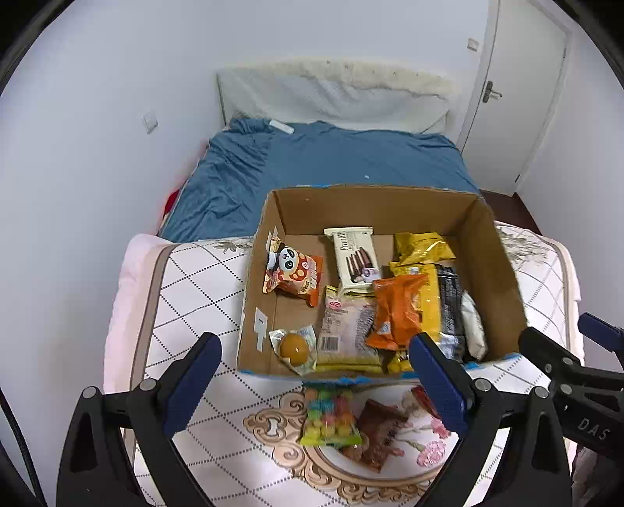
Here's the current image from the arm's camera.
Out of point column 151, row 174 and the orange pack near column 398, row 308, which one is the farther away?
Point column 151, row 174 sits farther back.
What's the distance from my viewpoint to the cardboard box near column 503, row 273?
25.8 centimetres.
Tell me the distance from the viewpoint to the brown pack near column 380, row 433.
The camera is 25.1 centimetres from the brown pack near column 380, row 433.
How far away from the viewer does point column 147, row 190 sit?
76.3 centimetres, roughly.
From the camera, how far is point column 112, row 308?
Close to 59.1 centimetres.
